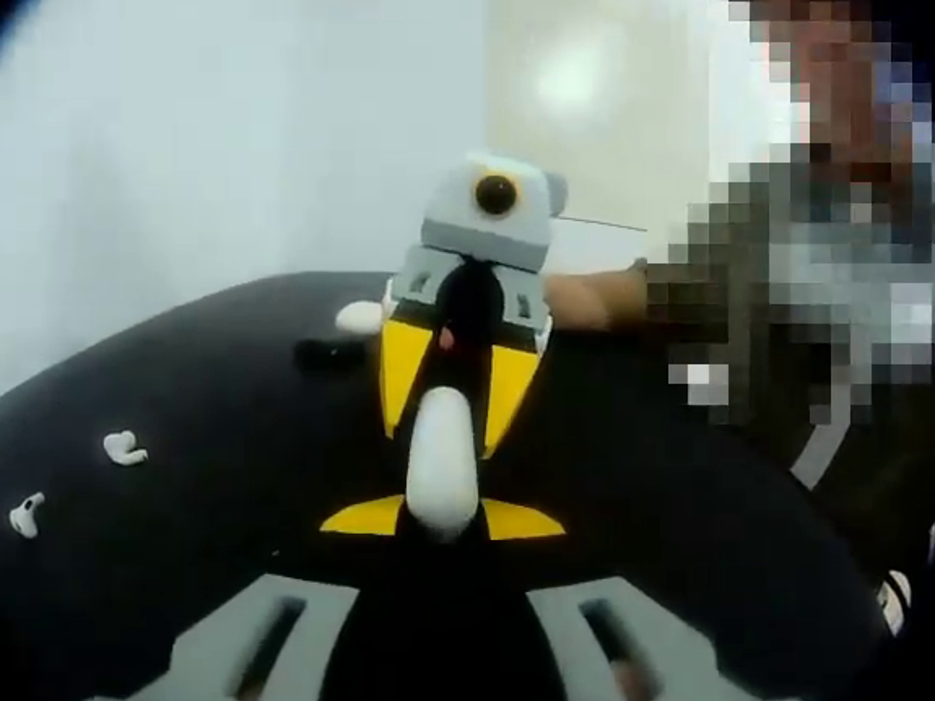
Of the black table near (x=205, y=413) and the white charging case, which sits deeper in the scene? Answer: the black table
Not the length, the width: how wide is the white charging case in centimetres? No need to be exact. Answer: about 2 cm
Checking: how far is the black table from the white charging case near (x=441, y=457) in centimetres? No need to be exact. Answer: about 16 cm
